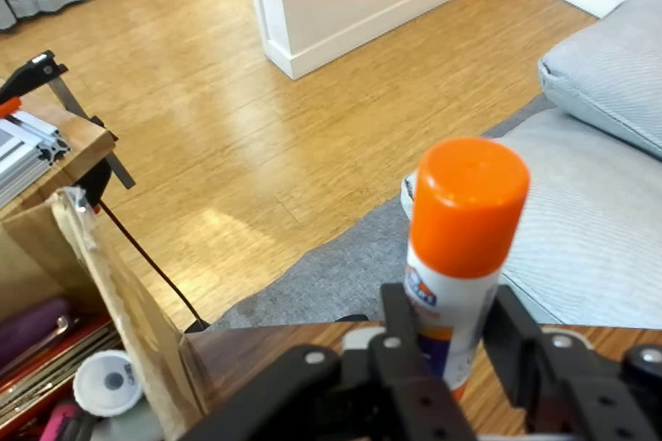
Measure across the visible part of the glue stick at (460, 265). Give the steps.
Actual span ≈ 2.5 cm
Edges: (408, 249), (498, 277)
Span in the image = √((498 − 408)² + (277 − 249)²) = 94 px
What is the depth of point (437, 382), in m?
0.103
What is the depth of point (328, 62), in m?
1.968
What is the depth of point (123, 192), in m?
1.659
